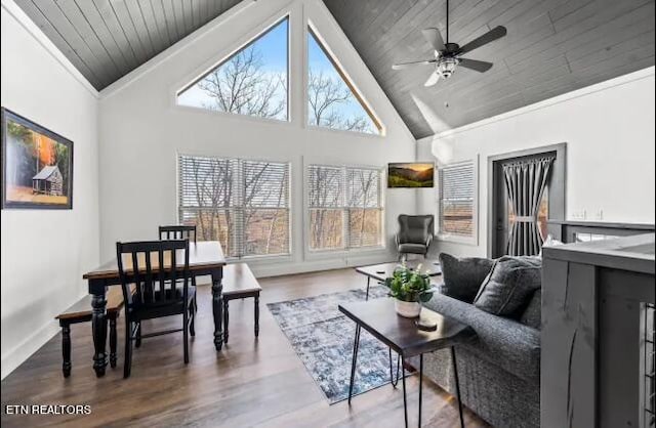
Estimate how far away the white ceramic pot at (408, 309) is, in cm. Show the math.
Edges: (394, 307), (421, 310)
Actual size ≈ 15.9 cm
Size in the image = √((421 - 394)² + (310 - 307)²) = 27 px
Focal length ≈ 300 px
Depth = focal length · actual size / size in the image = 300 · 15.9 / 27 = 176.7 cm
